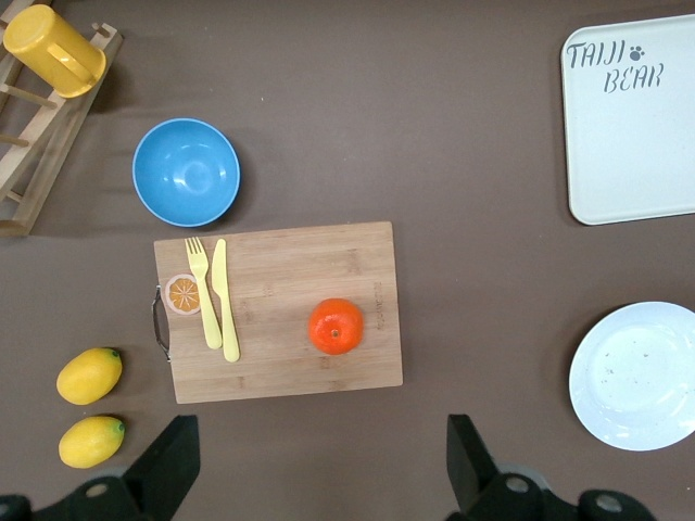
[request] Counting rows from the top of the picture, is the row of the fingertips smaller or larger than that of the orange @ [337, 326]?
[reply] The row number is larger for the fingertips.
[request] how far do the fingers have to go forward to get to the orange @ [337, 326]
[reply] Estimated 370 millimetres.
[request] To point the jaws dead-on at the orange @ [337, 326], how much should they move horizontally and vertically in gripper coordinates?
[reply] It's 8 millimetres to the left and 48 millimetres down.
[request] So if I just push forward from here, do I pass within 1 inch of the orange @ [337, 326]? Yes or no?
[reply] No
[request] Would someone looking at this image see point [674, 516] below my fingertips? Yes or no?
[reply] Yes.
